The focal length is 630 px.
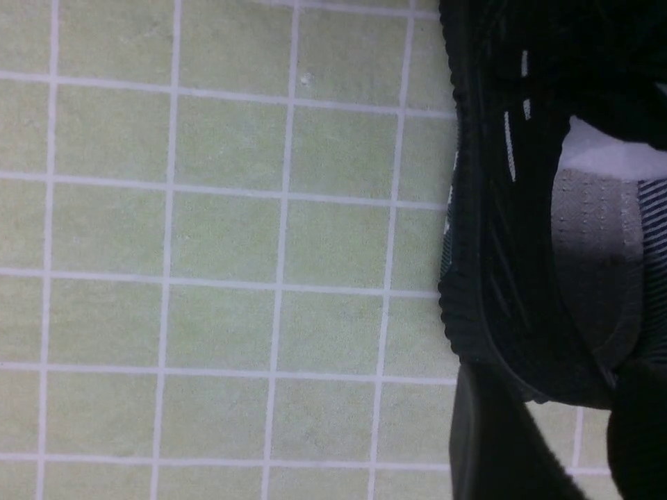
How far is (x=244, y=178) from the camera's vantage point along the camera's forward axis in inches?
10.65

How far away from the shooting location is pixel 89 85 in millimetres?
261

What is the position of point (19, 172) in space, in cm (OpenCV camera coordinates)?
(-13.0, -3.2, 25.9)

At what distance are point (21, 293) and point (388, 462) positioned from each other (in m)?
0.176

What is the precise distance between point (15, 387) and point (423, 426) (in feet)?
0.585

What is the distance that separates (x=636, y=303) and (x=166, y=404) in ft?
0.705

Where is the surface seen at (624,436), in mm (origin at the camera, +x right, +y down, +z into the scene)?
(50, 32, 110)

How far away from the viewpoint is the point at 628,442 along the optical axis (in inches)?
4.30

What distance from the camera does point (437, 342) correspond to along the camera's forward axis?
0.285 meters

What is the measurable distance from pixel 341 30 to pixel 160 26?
0.251ft

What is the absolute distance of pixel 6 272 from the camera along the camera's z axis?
0.260 m

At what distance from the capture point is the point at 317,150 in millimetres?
274

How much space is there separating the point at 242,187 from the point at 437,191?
0.087 meters

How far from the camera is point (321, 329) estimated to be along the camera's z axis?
0.278 metres

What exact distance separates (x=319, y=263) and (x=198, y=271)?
0.053 metres

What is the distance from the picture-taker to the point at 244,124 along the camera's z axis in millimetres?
269

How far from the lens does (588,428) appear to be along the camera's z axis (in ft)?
0.977

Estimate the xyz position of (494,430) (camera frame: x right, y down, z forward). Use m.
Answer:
(0.024, 0.027, 0.093)
